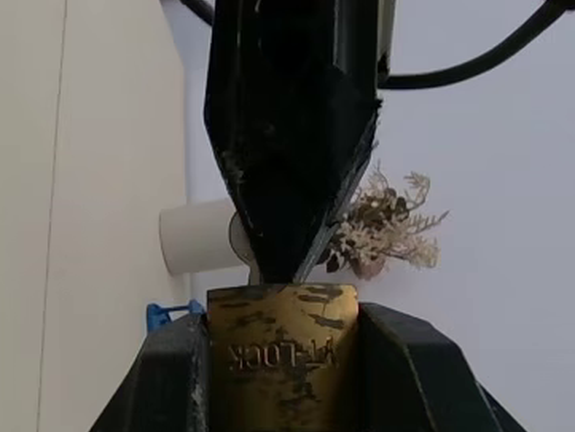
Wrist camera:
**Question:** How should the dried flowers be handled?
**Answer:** Handle them gently, since dried stems and petals can easily snap or crumble.

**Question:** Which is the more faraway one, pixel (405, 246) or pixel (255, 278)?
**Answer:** From the camera's viewpoint, the farther of pixel (405, 246) and pixel (255, 278) is pixel (405, 246).

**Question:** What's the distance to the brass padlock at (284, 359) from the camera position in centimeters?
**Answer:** By my estimate, the brass padlock at (284, 359) is 9.4 cm from the camera.

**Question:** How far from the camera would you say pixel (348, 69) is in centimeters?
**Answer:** The camera is separated from pixel (348, 69) by 10.1 cm.

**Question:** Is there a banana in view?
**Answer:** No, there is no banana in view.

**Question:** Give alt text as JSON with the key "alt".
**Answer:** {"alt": "Sideways view of a black gripper at a worn brass padlock, with a white cylinder and dried flowers behind"}

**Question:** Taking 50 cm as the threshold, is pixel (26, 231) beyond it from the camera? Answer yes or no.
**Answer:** no

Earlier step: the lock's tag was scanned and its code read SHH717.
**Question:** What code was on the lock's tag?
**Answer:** The code on the lock's tag was SHH717.

